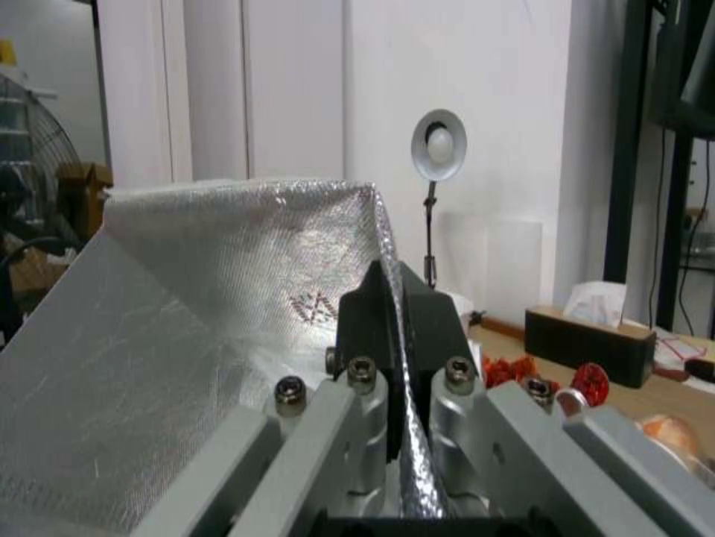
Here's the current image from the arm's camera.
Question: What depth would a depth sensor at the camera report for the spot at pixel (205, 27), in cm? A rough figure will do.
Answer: 103

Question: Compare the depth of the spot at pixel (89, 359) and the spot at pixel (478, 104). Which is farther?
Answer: spot at pixel (478, 104)

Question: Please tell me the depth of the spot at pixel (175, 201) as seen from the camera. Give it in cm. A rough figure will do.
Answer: 19

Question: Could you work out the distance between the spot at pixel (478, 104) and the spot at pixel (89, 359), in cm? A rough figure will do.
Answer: 103

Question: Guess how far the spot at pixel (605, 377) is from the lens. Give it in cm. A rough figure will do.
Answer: 62

